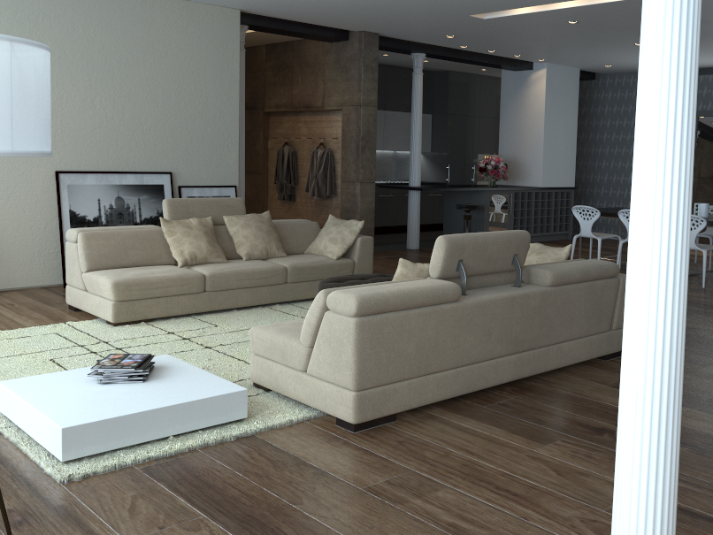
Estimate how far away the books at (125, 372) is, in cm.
417.1
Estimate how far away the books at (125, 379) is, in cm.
417.3
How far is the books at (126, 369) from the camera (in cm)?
416.9
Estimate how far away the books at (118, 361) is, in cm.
416.8
